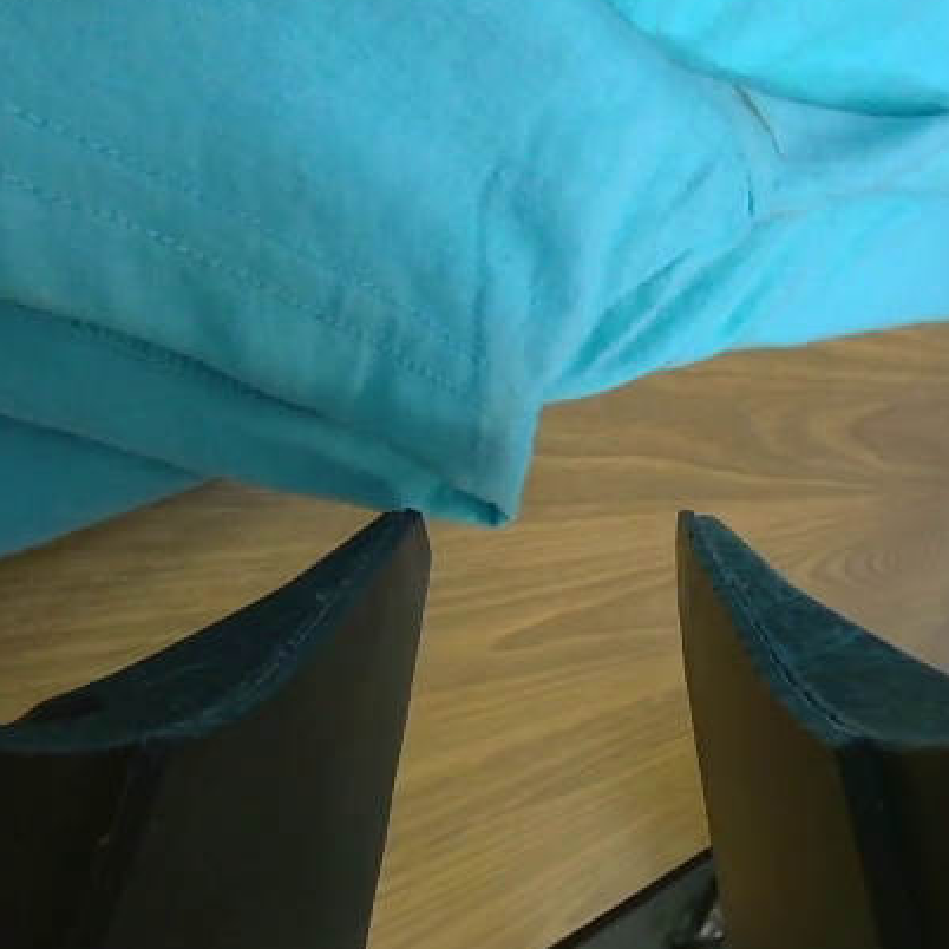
What's the along-axis gap between the gripper tips and the cloth at x=275, y=168?
1.2 centimeters
Is the cloth at x=275, y=168 on the left or right of the gripper as seen in the photo?
Left
